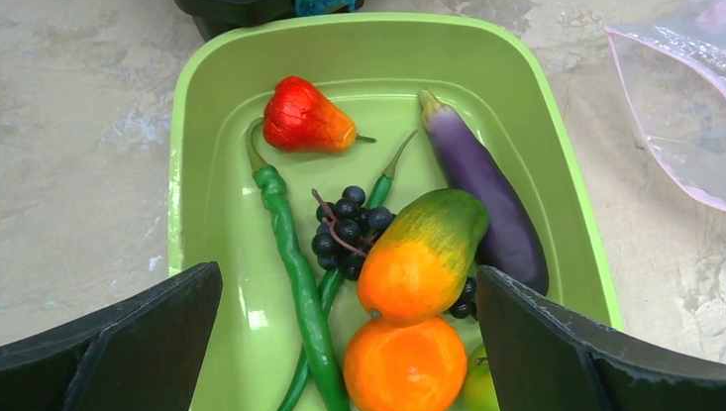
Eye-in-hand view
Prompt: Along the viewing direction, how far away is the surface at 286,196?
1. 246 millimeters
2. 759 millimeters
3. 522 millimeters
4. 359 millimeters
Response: 4. 359 millimeters

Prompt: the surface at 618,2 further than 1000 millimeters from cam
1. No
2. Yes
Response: 1. No

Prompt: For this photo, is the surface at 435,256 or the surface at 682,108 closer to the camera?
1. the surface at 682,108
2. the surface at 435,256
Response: 2. the surface at 435,256

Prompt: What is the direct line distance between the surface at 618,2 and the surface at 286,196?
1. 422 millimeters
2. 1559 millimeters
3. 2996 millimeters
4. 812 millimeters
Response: 1. 422 millimeters

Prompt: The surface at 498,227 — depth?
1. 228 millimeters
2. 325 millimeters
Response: 2. 325 millimeters

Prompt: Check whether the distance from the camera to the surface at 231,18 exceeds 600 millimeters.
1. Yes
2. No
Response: 2. No

